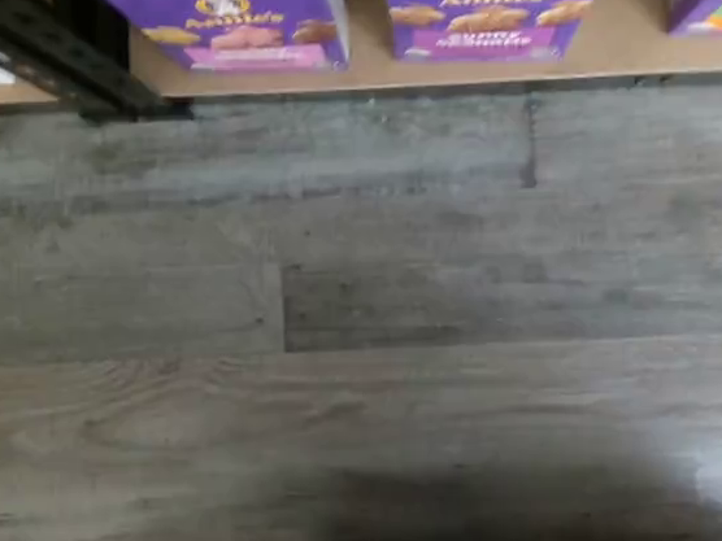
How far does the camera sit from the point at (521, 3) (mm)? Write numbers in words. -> five hundred twenty-seven millimetres
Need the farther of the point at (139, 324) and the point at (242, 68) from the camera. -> the point at (139, 324)
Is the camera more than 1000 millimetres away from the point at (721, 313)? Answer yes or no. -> no
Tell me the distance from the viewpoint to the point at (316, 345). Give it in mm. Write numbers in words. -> seven hundred thirty-one millimetres
